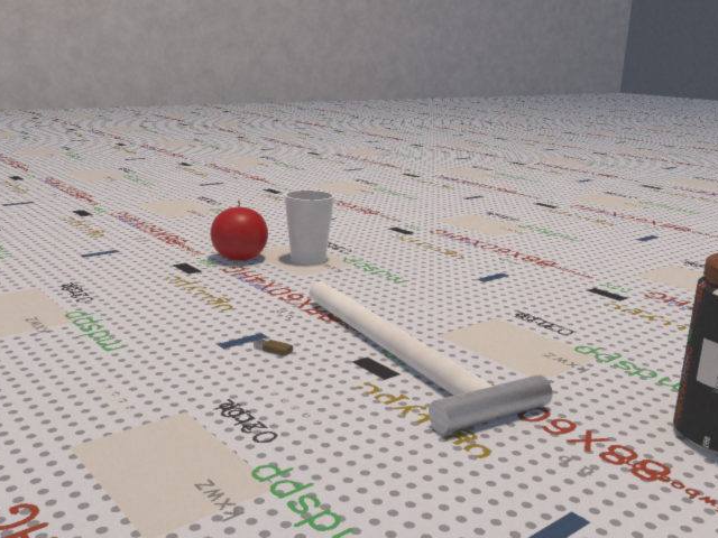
Prompt: I'd like the distance from the camera to the plug located at x=274, y=346.
Response: About 73.0 centimeters.

Prompt: The cup located at x=309, y=224 vs the hammer located at x=439, y=370: how much deeper into the scene is the first?
Response: About 34.2 centimeters.

Prompt: what's the real distance the plug located at x=274, y=346 to point x=431, y=407
Response: About 19.6 centimeters.

Prompt: Which one's nearer, point x=208, y=204 or point x=392, y=311?
Response: Point x=392, y=311.

Prompt: Let me know whether point x=396, y=333 is farther from the camera than 160 centimeters.
Response: No.

Prompt: So which is further, point x=338, y=453 or point x=107, y=528?
Response: Point x=338, y=453.

Prompt: dist the cup located at x=309, y=224 to the hammer located at x=439, y=370?
Response: About 39.8 centimeters.

Prompt: From this vantage point, how far off is point x=202, y=137?
Response: About 229.6 centimeters.

